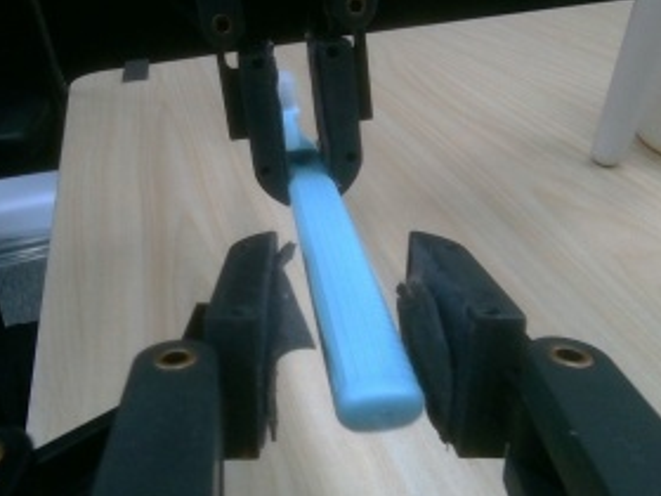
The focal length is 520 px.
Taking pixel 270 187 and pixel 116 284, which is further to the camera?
pixel 116 284

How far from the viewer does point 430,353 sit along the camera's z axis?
8.1 cm

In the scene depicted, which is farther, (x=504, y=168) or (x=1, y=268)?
(x=1, y=268)

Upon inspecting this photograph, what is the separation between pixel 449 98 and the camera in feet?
1.178

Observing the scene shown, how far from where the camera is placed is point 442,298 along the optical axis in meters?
0.081

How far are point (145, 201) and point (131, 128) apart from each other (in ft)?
0.306

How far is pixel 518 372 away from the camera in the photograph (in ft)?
0.239

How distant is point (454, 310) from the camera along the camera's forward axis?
0.253ft

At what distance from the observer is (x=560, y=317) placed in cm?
20.2

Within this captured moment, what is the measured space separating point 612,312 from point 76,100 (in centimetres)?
36.4

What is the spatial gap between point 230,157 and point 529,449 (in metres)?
0.256

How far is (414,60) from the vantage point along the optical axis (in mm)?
416

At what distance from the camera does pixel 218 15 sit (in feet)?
0.394

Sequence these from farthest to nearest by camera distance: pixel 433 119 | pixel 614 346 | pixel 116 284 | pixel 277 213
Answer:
pixel 433 119 > pixel 277 213 > pixel 116 284 > pixel 614 346

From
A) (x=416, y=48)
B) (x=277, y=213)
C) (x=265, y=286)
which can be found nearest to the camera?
(x=265, y=286)

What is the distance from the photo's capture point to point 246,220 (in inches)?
9.80

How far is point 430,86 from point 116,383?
0.299 m

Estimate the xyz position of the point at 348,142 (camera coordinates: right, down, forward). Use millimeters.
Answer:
(4, -27, 132)

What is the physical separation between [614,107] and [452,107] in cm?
10.5

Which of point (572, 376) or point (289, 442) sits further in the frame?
point (289, 442)

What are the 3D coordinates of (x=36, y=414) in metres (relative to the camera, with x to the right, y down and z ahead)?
(-0.098, 0.056, 0.165)

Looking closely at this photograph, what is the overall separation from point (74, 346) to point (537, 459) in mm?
171

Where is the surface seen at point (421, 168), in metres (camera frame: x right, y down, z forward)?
(0.050, -0.044, 0.286)
